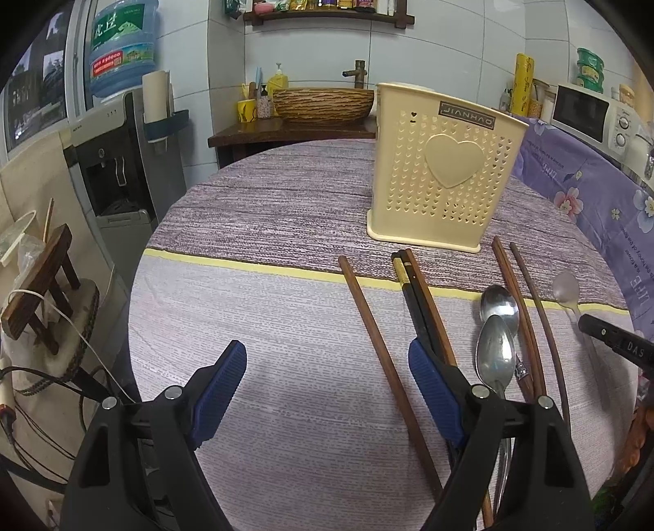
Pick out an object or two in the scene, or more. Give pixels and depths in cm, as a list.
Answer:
- chopsticks (380, 338): 16.5 cm

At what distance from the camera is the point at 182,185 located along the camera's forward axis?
0.857 meters

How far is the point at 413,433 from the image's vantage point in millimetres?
117

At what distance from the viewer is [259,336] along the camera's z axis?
16.8 cm

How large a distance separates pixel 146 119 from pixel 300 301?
781mm

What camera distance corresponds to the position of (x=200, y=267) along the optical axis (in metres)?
0.217

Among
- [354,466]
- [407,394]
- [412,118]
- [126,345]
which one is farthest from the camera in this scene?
[126,345]

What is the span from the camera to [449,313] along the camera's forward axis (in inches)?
7.31

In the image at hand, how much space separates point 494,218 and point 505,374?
0.265 metres

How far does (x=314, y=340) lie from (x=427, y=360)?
0.093 m

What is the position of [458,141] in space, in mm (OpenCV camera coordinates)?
(109, -111, 168)

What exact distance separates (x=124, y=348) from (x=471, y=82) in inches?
84.31

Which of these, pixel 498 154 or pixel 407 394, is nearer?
pixel 407 394

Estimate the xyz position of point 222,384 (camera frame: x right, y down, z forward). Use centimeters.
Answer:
(-3.9, 4.1, 8.1)

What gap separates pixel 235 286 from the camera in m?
0.201

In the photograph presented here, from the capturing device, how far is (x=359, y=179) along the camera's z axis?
37.1cm

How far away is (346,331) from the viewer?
0.568 feet

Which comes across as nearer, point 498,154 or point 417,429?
point 417,429
